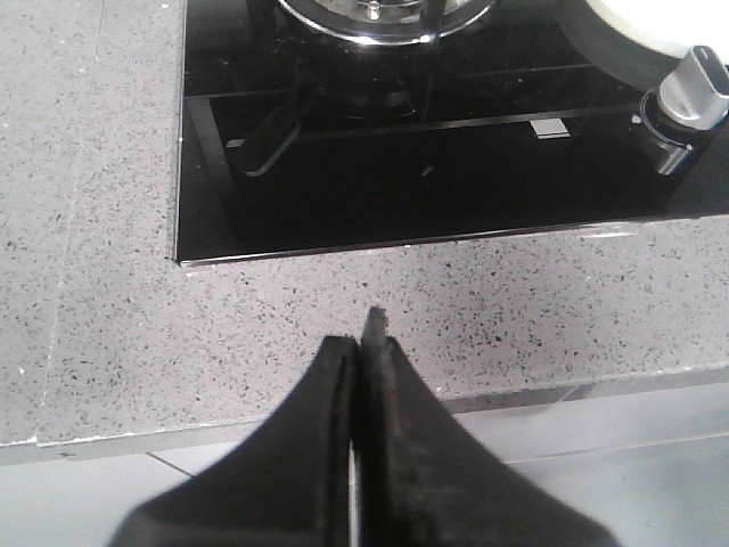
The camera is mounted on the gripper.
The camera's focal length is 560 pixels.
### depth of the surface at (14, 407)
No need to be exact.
about 27 cm

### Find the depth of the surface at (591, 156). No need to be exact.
about 34 cm

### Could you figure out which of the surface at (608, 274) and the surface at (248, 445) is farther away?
the surface at (608, 274)

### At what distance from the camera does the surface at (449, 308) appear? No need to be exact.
about 30 cm

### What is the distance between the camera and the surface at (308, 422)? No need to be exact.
about 8 cm

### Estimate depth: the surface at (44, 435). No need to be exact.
about 26 cm

